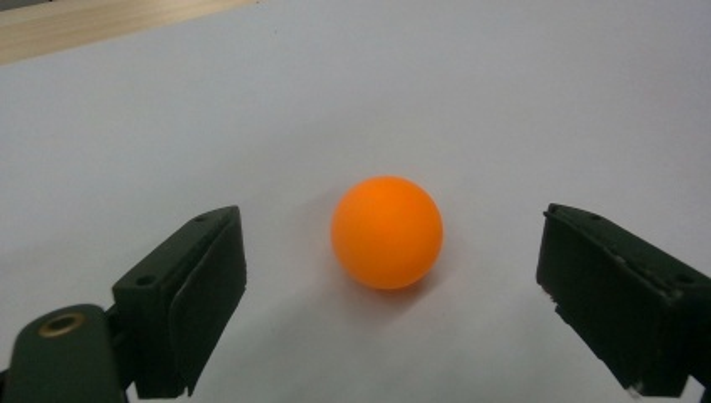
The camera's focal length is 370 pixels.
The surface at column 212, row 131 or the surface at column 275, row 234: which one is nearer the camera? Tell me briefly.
The surface at column 275, row 234 is closer to the camera.
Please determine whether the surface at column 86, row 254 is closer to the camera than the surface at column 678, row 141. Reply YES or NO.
YES
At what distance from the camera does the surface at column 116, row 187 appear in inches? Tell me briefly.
It's about 6.2 inches away.
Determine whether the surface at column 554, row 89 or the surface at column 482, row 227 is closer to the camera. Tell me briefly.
Should be the surface at column 482, row 227.
